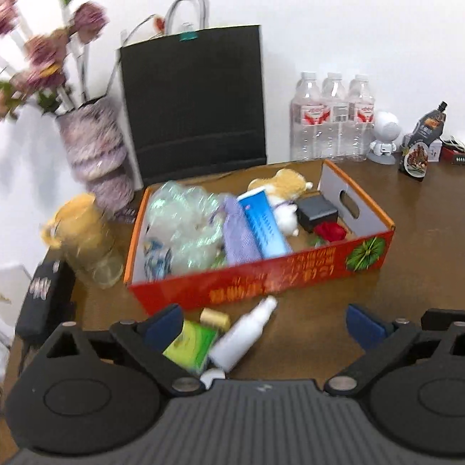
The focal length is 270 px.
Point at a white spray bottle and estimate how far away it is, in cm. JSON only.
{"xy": [245, 338], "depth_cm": 25.7}
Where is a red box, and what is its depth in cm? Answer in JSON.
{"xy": [268, 283], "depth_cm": 30.8}
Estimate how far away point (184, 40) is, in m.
0.336
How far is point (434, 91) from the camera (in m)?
0.573
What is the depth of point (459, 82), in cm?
55.5
